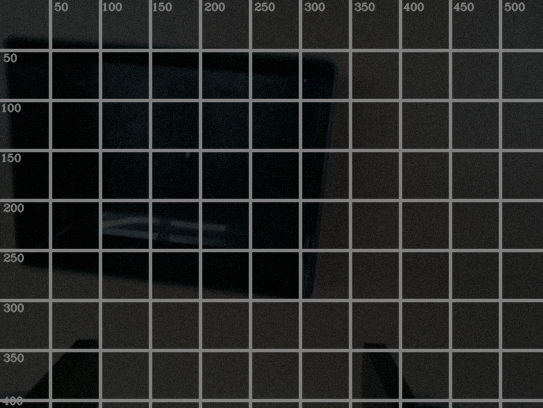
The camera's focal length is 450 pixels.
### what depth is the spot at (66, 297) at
The spot at (66, 297) sits about 60.1 centimeters away.

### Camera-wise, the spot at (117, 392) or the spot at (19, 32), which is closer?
The spot at (19, 32) is closer.

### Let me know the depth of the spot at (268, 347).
About 59.1 centimeters from the camera.

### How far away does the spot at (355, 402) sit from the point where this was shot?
Maybe 59.9 centimeters.

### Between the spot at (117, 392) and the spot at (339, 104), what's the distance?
Around 49.6 centimeters.

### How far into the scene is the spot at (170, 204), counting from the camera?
The spot at (170, 204) sits about 53.8 centimeters away.

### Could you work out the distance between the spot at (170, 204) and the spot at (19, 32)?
I'd say 27.1 centimeters.

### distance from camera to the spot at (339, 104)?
Around 50.5 centimeters.

